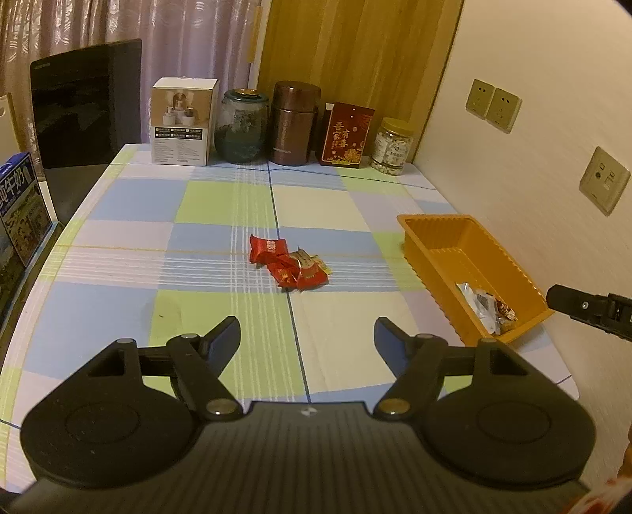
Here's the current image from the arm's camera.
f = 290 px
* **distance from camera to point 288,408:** 6.0 centimetres
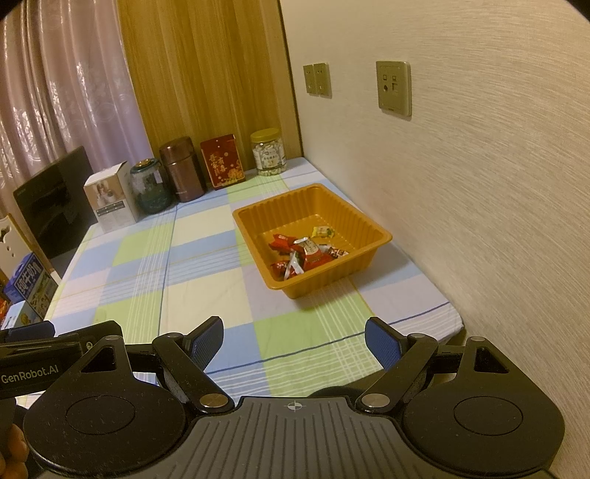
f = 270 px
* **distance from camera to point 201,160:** 84.0 centimetres
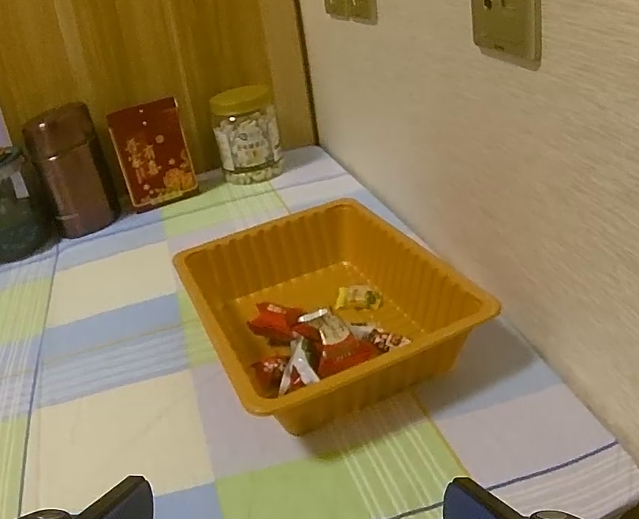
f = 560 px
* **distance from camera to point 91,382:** 52.4 centimetres
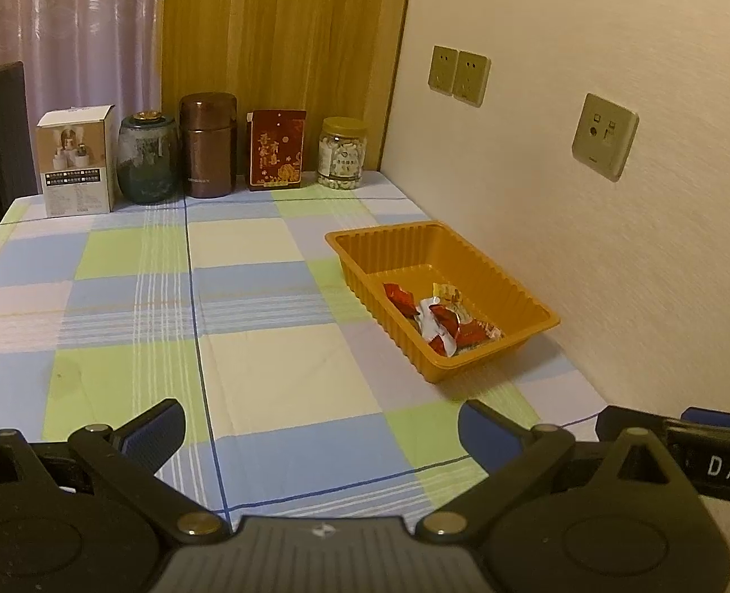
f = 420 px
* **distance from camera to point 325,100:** 84.1 centimetres
